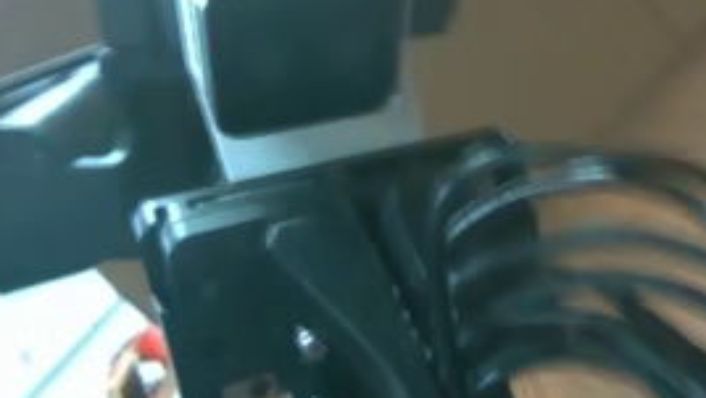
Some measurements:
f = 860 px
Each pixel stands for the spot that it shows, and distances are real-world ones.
From pixel x=449, y=80 to pixel x=583, y=11 it is eighteen centimetres.
Looking at pixel x=435, y=151 and pixel x=551, y=43, what sits nearer the lens is pixel x=435, y=151.
From the viewpoint of this photo, pixel x=470, y=217 is nineteen centimetres away.
Pixel x=367, y=301 has a depth from the camera of eighteen centimetres.
